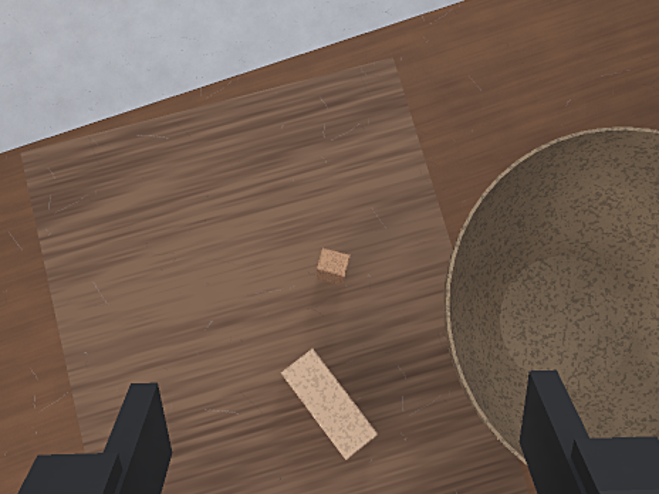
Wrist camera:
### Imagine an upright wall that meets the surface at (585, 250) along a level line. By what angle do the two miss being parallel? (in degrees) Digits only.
45

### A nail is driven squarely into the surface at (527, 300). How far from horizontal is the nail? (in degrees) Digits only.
90

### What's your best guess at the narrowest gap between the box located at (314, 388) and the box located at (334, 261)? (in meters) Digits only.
0.050

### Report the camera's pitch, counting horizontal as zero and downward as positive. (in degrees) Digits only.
80

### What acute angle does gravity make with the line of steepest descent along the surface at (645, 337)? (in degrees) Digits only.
45

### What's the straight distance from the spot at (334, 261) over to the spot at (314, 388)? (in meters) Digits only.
0.083

